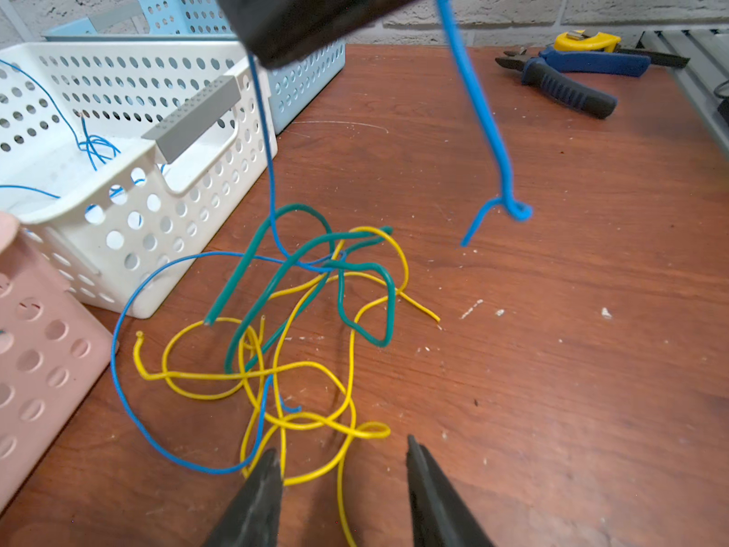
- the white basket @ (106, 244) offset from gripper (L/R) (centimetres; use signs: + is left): 11.8
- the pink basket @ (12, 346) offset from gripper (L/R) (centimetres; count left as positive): 13.4
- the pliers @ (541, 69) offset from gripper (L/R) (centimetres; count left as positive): -20.3
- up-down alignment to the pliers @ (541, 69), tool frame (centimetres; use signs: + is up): 12.8
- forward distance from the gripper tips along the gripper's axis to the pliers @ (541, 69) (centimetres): 31.8
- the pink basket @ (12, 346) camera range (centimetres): 12.2
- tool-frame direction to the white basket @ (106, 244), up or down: up
